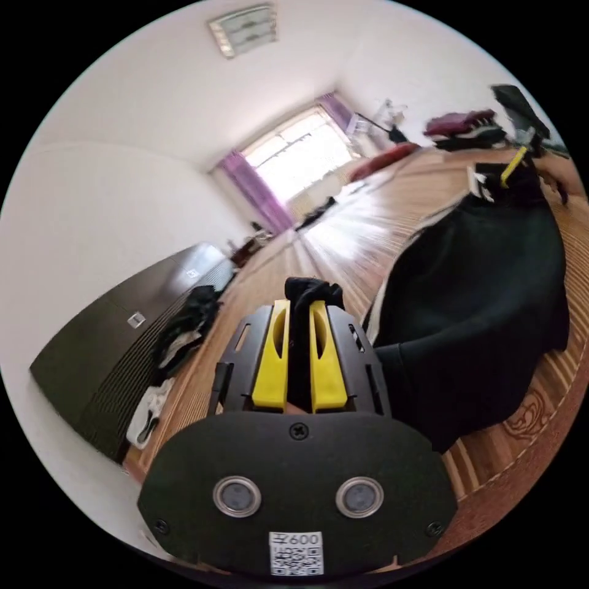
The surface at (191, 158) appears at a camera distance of 2.9 metres.
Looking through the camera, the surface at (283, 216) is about 4.8 metres away.
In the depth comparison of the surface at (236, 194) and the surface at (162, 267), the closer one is the surface at (162, 267).
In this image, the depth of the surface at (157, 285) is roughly 1.3 metres.
